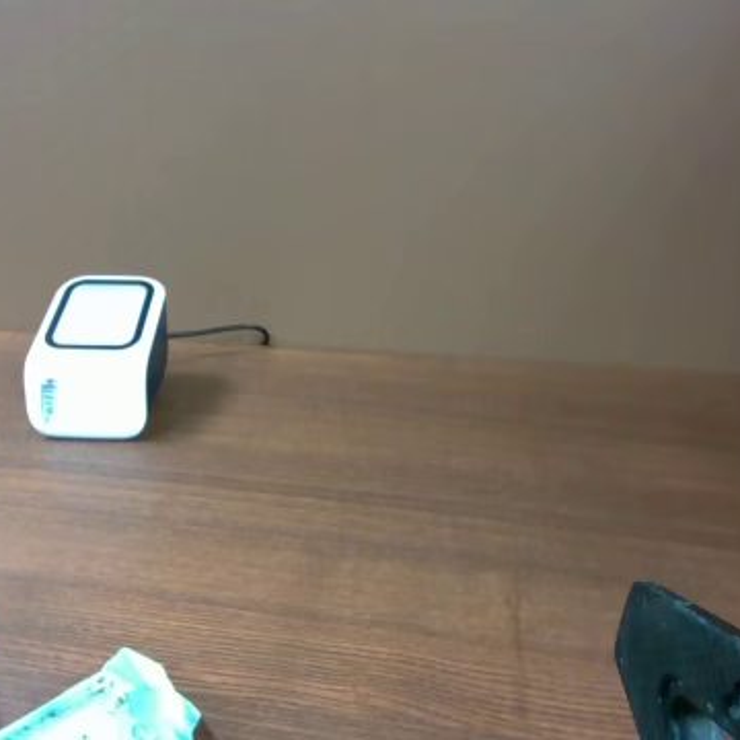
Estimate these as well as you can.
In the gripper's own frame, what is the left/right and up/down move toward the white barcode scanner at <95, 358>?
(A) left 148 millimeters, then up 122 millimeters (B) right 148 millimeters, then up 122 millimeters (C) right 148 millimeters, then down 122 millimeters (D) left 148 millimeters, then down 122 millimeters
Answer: (D) left 148 millimeters, then down 122 millimeters
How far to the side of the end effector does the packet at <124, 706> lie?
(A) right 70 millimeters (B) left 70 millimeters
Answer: (B) left 70 millimeters
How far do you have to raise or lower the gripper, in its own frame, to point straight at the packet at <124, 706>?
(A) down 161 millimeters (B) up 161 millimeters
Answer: (A) down 161 millimeters
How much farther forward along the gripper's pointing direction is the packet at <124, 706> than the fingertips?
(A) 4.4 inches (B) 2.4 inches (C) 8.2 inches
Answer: (A) 4.4 inches
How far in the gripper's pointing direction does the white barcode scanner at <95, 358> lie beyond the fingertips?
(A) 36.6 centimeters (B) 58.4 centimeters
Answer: (A) 36.6 centimeters
